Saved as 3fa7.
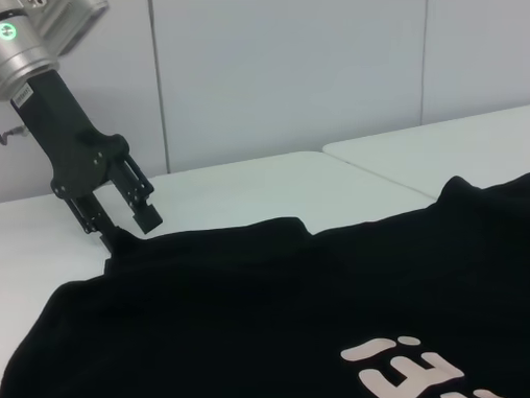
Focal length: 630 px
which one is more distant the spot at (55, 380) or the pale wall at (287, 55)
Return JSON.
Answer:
{"result": "pale wall at (287, 55)"}
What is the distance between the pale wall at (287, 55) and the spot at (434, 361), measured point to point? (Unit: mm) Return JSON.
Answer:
{"result_mm": 543}
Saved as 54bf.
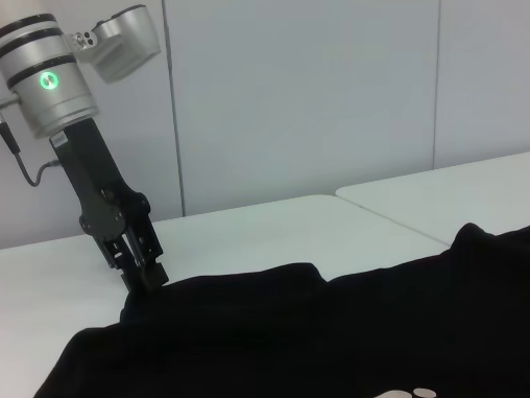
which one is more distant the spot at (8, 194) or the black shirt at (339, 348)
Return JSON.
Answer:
{"result": "spot at (8, 194)"}
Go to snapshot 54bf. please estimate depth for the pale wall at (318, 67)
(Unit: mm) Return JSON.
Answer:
{"result_mm": 843}
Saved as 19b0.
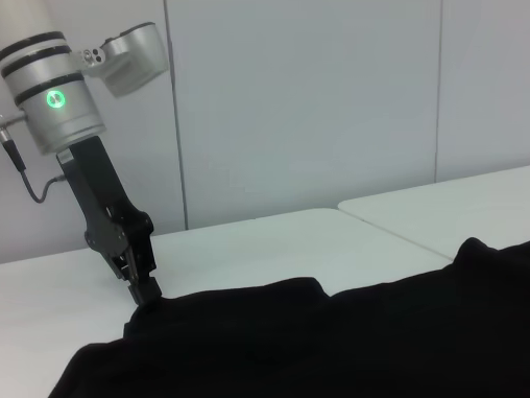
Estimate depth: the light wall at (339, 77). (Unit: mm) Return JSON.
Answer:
{"result_mm": 857}
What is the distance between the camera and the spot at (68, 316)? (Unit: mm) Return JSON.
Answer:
{"result_mm": 567}
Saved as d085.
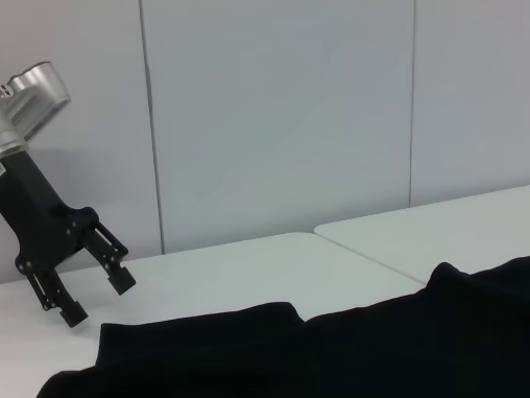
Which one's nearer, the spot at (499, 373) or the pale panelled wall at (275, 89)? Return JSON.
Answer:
{"result": "spot at (499, 373)"}
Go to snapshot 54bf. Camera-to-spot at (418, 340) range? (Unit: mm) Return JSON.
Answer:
{"result_mm": 458}
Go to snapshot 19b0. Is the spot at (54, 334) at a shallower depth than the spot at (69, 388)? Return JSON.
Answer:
{"result": false}
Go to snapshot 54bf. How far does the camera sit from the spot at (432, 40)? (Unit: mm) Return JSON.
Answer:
{"result_mm": 899}
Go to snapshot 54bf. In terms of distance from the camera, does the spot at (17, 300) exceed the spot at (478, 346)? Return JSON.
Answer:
{"result": true}
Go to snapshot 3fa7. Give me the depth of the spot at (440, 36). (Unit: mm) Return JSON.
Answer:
{"result_mm": 921}
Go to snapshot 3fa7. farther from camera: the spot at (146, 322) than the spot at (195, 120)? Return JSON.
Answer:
{"result": false}
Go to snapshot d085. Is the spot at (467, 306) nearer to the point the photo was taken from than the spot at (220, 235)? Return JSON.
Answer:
{"result": true}
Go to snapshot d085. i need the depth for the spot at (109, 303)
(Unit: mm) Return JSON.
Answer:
{"result_mm": 641}
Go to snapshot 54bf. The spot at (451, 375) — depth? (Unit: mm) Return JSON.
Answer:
{"result_mm": 413}
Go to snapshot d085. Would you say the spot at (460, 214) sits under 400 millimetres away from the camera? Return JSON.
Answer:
{"result": false}
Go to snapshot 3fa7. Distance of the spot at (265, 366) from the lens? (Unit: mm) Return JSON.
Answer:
{"result_mm": 376}
